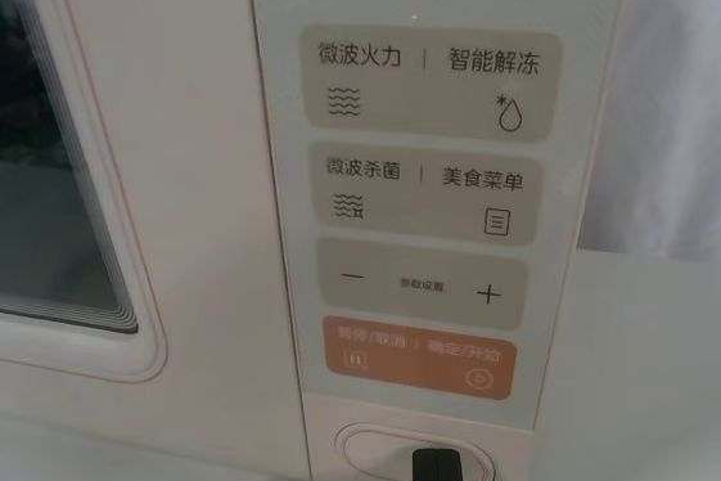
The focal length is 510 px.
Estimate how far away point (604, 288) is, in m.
0.360
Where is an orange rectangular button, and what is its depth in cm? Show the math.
Position in the image: (381, 351)
Edges: (326, 343), (512, 372)
Span in pixels = √((512 − 326)² + (372 − 343)²) = 188 px
True span ≈ 5.8 cm
Distance from the camera = focal length × true span ÷ span in pixels = 510 × 5.8 ÷ 188 = 15.7 cm
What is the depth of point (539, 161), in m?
0.117
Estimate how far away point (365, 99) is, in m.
0.117
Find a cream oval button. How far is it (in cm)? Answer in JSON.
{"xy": [378, 450], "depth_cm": 18.1}
